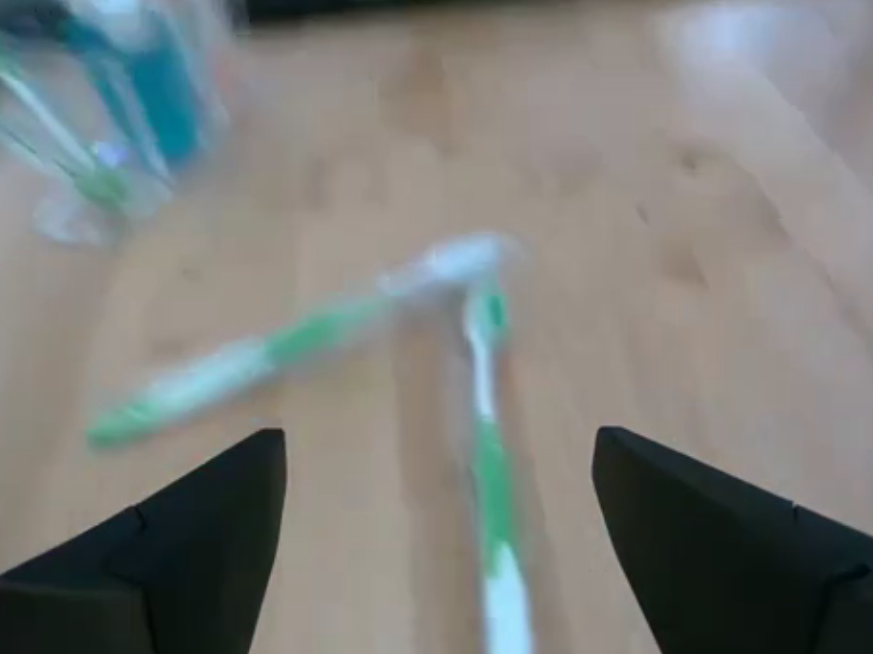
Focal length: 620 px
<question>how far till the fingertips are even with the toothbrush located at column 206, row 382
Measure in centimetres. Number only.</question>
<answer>14.7</answer>
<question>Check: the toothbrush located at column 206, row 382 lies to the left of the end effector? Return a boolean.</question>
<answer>True</answer>
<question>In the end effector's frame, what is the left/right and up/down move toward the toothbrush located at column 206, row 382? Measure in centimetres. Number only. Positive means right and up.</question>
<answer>[-8.5, -5.2]</answer>
